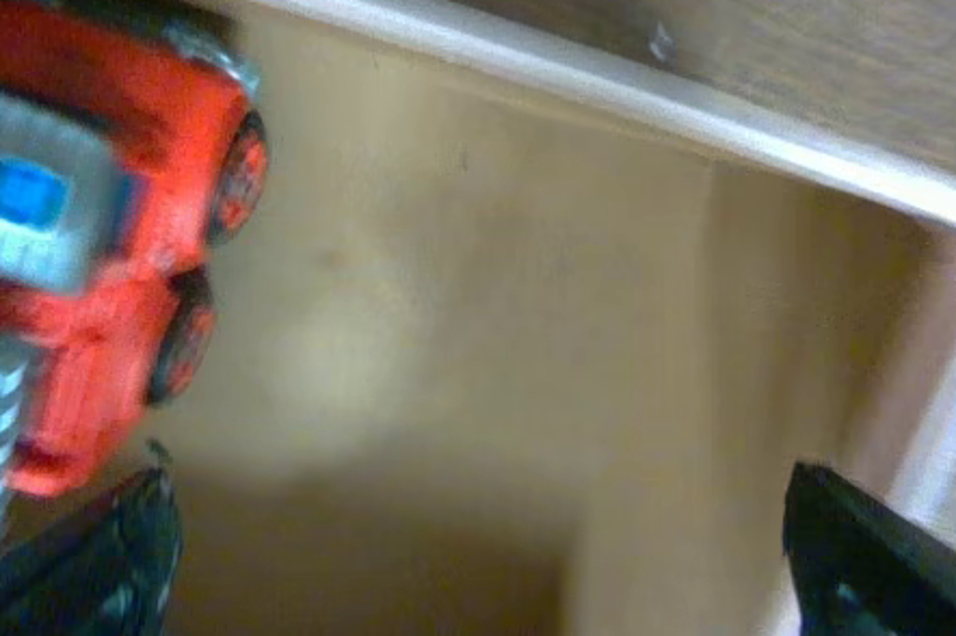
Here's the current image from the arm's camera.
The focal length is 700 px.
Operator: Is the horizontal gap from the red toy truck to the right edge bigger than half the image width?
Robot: yes
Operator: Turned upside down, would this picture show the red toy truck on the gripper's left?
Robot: no
